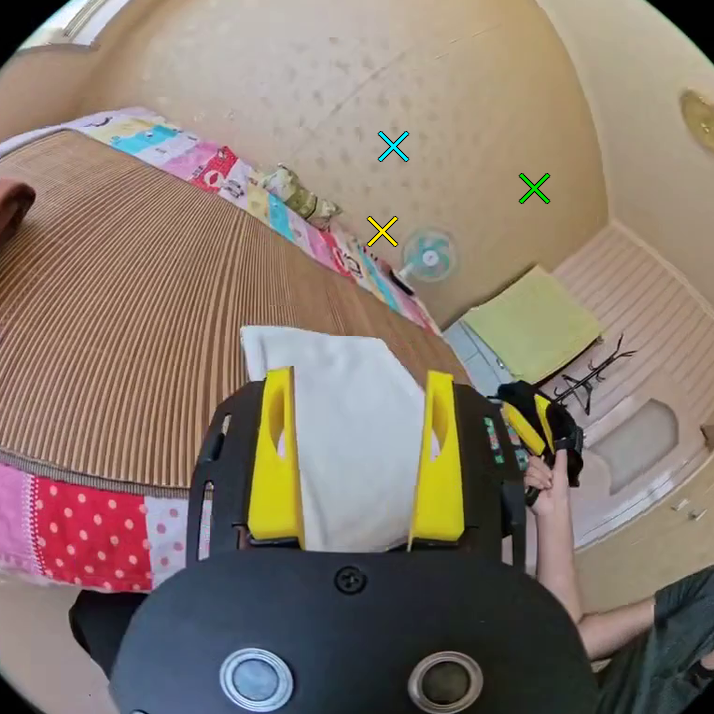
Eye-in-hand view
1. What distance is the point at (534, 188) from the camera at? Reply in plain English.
191 cm.
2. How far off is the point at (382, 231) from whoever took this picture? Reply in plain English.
Around 203 cm.
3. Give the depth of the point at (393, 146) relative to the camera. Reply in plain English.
Close to 153 cm.
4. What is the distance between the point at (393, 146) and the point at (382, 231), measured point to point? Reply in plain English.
Close to 69 cm.
